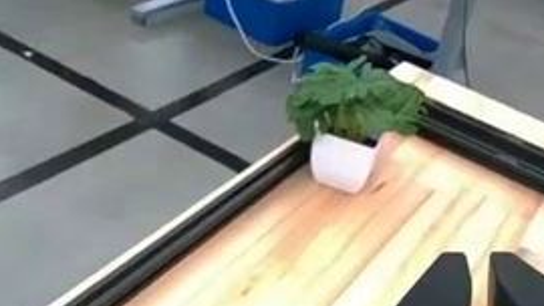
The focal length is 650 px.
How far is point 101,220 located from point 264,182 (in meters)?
1.256

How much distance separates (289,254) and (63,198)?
1.414 metres

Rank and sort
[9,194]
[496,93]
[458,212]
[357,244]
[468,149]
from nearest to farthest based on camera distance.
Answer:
[357,244]
[458,212]
[468,149]
[9,194]
[496,93]

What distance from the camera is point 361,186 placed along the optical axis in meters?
0.692

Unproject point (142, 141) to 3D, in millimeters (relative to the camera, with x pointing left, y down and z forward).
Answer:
(387, -32, 2168)

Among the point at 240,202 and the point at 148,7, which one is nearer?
the point at 240,202

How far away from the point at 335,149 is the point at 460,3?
175.0 centimetres

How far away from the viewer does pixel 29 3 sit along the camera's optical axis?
2.836 m

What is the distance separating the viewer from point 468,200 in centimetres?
71.7

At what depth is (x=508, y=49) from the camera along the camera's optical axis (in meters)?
3.264

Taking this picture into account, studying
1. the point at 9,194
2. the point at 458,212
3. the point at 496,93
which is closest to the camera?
the point at 458,212

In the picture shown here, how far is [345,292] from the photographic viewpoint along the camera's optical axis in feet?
1.897

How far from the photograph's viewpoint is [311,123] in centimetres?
66.5

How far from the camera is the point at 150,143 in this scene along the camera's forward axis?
2165 millimetres

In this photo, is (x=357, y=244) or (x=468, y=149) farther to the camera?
(x=468, y=149)

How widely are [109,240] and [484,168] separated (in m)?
1.227

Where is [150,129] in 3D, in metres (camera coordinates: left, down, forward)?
(0.373, -0.072, 2.228)

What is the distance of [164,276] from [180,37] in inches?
90.99

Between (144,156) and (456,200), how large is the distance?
1.511 meters

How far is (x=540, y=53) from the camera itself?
331.3cm

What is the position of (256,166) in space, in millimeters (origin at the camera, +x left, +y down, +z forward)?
(12, 14, 692)

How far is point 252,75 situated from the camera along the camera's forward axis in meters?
2.616
